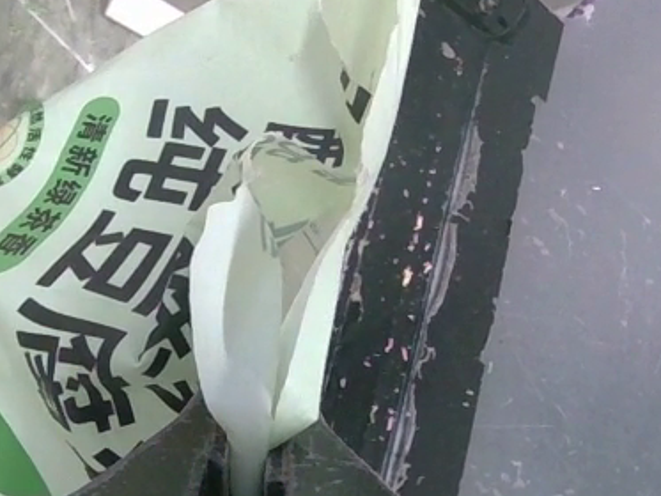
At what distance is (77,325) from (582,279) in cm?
44.4

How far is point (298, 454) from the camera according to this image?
3.75 inches

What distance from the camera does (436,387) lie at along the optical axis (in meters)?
0.443

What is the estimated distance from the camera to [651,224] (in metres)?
0.591

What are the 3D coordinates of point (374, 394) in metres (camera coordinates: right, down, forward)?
(0.024, 0.081, 0.422)

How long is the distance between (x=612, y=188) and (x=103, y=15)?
14.93 inches

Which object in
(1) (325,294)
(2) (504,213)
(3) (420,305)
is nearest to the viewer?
(1) (325,294)

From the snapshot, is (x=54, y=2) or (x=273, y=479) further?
(x=54, y=2)

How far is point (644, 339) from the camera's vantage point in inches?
22.40

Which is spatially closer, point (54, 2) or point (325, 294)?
point (325, 294)

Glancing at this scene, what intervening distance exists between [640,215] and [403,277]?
240 millimetres

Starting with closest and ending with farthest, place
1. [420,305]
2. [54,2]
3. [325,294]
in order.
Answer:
[325,294]
[54,2]
[420,305]

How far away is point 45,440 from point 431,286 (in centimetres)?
32.3

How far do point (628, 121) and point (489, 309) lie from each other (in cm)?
21.3

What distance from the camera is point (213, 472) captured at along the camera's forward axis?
0.090 metres

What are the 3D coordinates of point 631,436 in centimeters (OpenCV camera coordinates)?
(21.5, 13.5, 54.8)

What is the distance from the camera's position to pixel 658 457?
56.4 centimetres

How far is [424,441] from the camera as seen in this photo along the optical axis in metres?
0.433

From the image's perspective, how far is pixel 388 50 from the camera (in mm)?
134

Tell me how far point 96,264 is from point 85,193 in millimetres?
20

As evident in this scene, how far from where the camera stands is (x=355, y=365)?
416 mm

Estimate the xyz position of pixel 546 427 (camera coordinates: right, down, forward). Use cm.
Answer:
(13.9, 11.7, 49.6)

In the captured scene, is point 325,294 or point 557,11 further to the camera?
point 557,11
